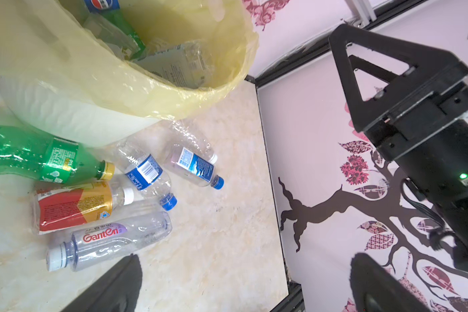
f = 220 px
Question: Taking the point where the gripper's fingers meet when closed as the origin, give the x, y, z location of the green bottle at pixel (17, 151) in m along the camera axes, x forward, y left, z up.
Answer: (0.201, 0.299, 0.038)

